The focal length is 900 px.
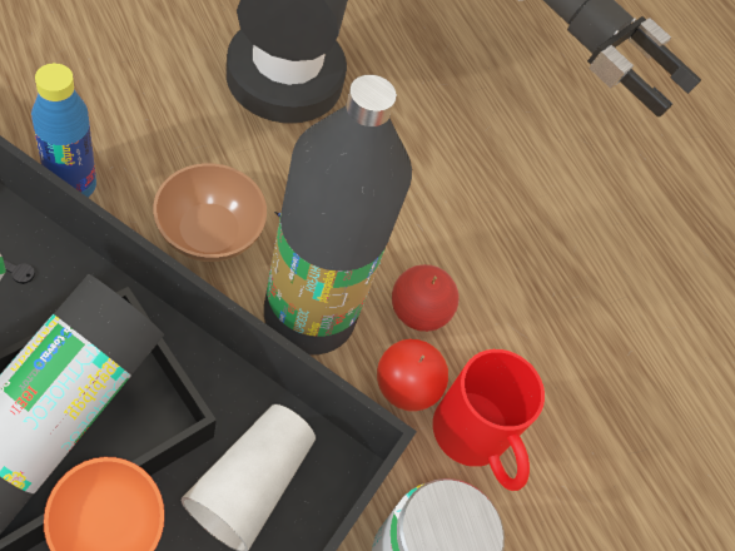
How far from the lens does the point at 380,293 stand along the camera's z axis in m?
0.865

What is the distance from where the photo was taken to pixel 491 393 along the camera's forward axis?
816 millimetres

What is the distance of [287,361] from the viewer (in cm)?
75.1

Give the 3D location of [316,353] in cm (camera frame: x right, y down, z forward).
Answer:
(-4.7, 7.1, 81.8)

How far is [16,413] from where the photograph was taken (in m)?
0.637

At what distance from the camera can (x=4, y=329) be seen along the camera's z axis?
77.3 centimetres

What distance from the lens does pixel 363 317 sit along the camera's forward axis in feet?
2.785

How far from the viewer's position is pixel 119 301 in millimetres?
663

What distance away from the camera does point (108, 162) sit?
0.881m

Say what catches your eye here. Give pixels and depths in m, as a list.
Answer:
- jar (440, 540): 0.657 m
- bottle (337, 218): 0.626 m
- cup (251, 478): 0.689 m
- mug (500, 402): 0.815 m
